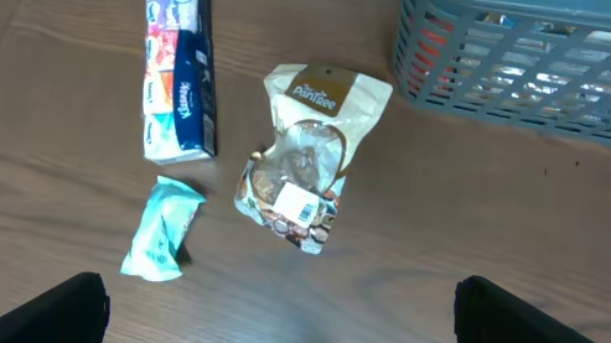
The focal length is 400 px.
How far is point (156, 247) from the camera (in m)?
0.45
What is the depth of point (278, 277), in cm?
47.1
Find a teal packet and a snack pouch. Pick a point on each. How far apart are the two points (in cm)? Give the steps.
Teal packet: at (175, 201), depth ≈ 46.0 cm
Snack pouch: at (330, 99), depth ≈ 46.9 cm
Offset in the image plane ≈ 21.3 cm
Depth offset = 46.9 − 46.0 = 0.9 cm
Straight-line distance = √(offset in the image plane² + depth offset²) = √(21.3² + 0.9²) = 21.3 cm
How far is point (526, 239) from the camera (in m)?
0.45
